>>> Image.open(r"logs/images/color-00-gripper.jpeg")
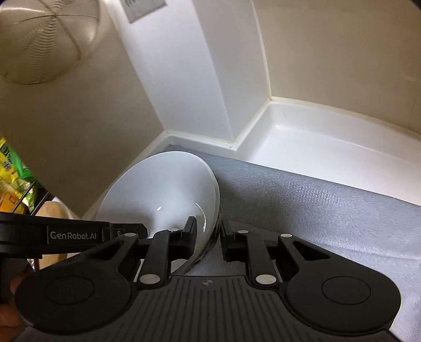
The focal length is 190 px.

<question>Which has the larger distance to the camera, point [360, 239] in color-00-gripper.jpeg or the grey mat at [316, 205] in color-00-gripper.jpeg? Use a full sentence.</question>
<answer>Checking point [360, 239] in color-00-gripper.jpeg against the grey mat at [316, 205] in color-00-gripper.jpeg, the farther from the camera turns out to be the grey mat at [316, 205] in color-00-gripper.jpeg.</answer>
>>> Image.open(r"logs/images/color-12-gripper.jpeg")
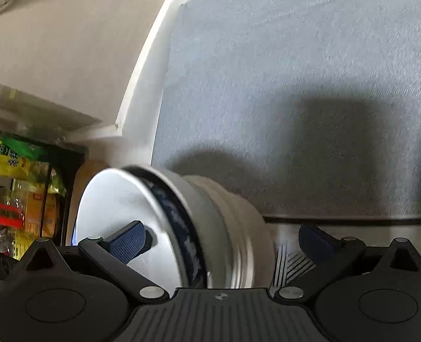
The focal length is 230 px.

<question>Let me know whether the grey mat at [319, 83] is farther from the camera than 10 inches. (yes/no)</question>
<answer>no</answer>
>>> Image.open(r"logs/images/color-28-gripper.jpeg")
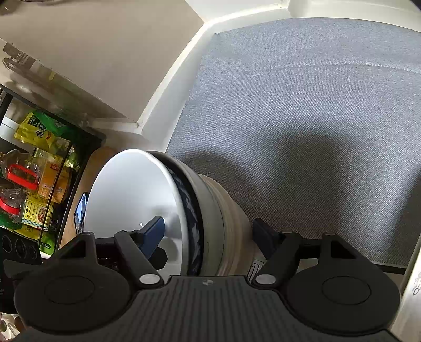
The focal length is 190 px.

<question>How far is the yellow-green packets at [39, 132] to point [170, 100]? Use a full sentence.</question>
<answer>The estimated distance from point [170, 100] to the yellow-green packets at [39, 132] is 15.6 inches.</answer>
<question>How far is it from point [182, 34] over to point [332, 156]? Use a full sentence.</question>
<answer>The 3D distance between point [182, 34] and point [332, 156] comes to 13.4 inches.</answer>
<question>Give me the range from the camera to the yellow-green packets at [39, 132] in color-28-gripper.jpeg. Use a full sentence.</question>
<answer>In camera coordinates, the yellow-green packets at [39, 132] in color-28-gripper.jpeg has a depth of 15.5 inches.</answer>
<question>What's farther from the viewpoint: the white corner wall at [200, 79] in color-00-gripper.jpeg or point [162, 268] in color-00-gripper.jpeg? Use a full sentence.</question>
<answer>Comparing point [162, 268] in color-00-gripper.jpeg and the white corner wall at [200, 79] in color-00-gripper.jpeg, the more distant object is the white corner wall at [200, 79] in color-00-gripper.jpeg.</answer>
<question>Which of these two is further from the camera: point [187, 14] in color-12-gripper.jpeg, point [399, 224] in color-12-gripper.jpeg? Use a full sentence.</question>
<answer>For point [187, 14] in color-12-gripper.jpeg versus point [399, 224] in color-12-gripper.jpeg, the deeper object is point [187, 14] in color-12-gripper.jpeg.</answer>
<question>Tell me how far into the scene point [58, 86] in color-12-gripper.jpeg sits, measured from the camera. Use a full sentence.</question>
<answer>The image puts point [58, 86] in color-12-gripper.jpeg at a depth of 9.9 inches.</answer>
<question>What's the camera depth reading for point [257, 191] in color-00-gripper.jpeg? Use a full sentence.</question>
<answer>The depth of point [257, 191] in color-00-gripper.jpeg is 10.4 inches.</answer>
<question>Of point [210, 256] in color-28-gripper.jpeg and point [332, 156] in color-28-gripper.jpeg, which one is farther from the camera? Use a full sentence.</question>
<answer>Measured from the camera, the farther of point [332, 156] in color-28-gripper.jpeg and point [210, 256] in color-28-gripper.jpeg is point [332, 156] in color-28-gripper.jpeg.</answer>
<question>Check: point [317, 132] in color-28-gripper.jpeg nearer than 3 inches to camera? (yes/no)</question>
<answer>no</answer>
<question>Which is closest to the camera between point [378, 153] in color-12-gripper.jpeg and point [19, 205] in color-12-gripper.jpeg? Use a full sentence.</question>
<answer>In the comparison between point [378, 153] in color-12-gripper.jpeg and point [19, 205] in color-12-gripper.jpeg, the closer to the camera is point [378, 153] in color-12-gripper.jpeg.</answer>
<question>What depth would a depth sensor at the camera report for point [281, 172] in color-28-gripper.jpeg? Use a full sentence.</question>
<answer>Relative to the camera, point [281, 172] in color-28-gripper.jpeg sits at a depth of 6.9 inches.</answer>
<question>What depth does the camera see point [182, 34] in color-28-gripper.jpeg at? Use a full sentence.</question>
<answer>From the lens, point [182, 34] in color-28-gripper.jpeg is about 12.3 inches away.</answer>
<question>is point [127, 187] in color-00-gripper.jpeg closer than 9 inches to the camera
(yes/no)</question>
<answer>yes</answer>
